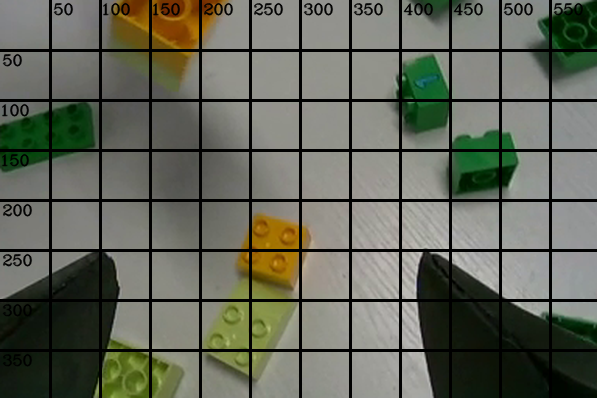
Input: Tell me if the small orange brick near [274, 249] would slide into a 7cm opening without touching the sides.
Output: yes
